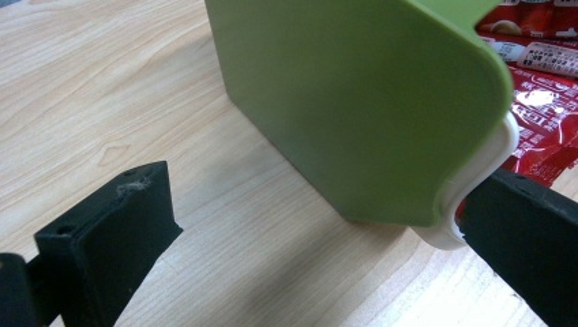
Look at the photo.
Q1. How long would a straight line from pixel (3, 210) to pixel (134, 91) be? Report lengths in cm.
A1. Close to 10.5 centimetres.

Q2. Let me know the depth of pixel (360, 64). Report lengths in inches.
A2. It's roughly 3.5 inches from the lens.

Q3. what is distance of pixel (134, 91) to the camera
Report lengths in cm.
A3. The camera is 21.3 centimetres from pixel (134, 91).

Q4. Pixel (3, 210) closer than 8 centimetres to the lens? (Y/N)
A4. N

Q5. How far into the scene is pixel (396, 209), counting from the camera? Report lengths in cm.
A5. I'd say 12.1 centimetres.

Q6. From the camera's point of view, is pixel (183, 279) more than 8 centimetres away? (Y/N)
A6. Y

